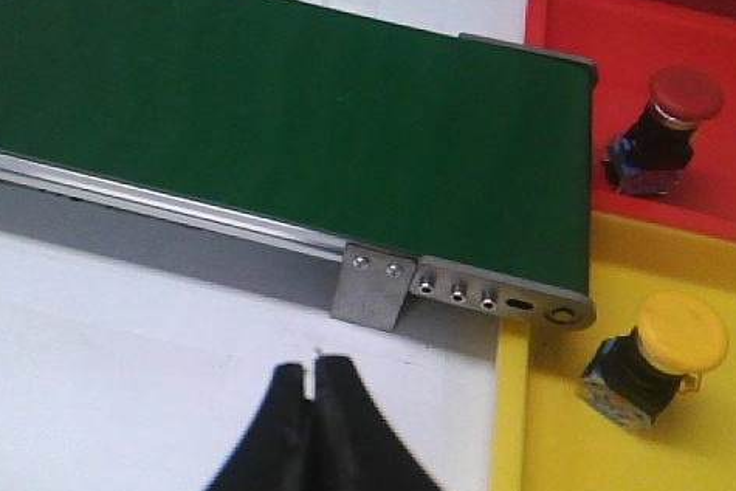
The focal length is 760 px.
> To pick up the yellow button located at (680, 333), how wide is it across?
~3.6 cm.
> Ranking the green conveyor belt located at (381, 135) and the yellow button located at (680, 333) by distance from the camera, which comes out farther?
The green conveyor belt.
> What's the distance from my viewpoint to the red tray located at (640, 8)?
~55.7 cm.
